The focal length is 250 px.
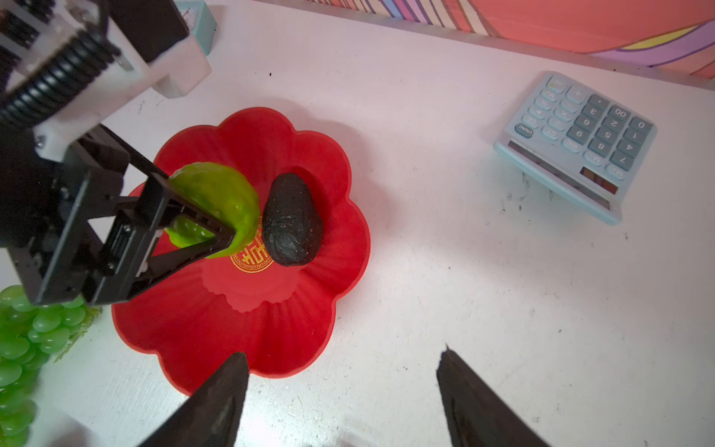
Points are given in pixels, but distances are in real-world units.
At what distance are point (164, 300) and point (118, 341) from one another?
0.257ft

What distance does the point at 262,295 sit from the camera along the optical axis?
0.877 feet

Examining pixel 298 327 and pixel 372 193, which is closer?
pixel 298 327

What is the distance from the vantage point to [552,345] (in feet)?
0.770

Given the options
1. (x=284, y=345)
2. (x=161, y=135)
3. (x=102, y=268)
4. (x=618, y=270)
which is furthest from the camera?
(x=161, y=135)

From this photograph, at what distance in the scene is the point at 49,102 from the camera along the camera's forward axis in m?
0.103

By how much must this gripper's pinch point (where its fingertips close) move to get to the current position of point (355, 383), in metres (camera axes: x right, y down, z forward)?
(0.008, 0.094, 0.146)

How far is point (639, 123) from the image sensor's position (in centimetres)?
26.4

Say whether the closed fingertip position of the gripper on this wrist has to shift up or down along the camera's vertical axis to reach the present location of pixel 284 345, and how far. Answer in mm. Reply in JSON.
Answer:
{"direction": "down", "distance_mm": 51}

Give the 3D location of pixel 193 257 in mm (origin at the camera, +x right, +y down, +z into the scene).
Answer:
(-111, 23, 182)

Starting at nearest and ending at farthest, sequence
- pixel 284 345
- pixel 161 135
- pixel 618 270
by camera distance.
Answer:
pixel 284 345 < pixel 618 270 < pixel 161 135

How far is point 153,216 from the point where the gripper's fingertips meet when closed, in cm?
14.1

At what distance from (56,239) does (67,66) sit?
7.3 cm

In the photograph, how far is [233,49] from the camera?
35.9 centimetres

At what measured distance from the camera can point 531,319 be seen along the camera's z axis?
242 mm

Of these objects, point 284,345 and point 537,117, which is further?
point 537,117

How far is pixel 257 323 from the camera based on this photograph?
0.825 ft

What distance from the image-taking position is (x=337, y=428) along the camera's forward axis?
234mm

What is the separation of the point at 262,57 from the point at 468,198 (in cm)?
32.5

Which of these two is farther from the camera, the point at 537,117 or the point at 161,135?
the point at 161,135

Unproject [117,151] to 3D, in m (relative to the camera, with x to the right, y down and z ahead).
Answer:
(-0.131, -0.038, 0.143)

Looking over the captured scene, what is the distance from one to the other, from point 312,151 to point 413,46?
206 millimetres

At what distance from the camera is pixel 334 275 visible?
23.9cm

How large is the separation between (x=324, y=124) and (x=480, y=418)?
30.5cm

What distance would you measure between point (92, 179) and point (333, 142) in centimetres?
18.1

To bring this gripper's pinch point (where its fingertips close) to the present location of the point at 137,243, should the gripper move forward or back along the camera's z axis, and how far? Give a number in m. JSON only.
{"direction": "forward", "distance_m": 0.052}

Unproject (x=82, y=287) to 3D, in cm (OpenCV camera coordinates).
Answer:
(-14.4, 3.3, 13.7)
